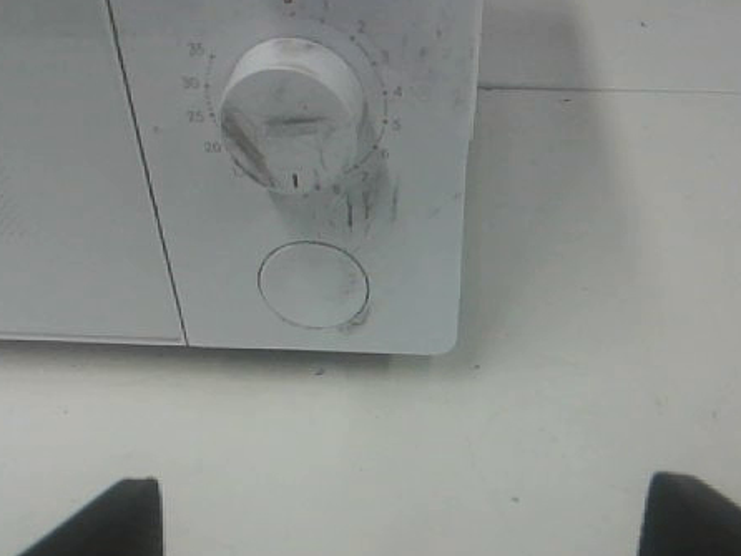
(1) The microwave at (133,148) is fixed in place; which horizontal direction should the round button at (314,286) be shifted to reach it?
Solution: left
(2) Does the round button need to move down or up in the image so that it reaches the microwave at (133,148)?
Solution: up
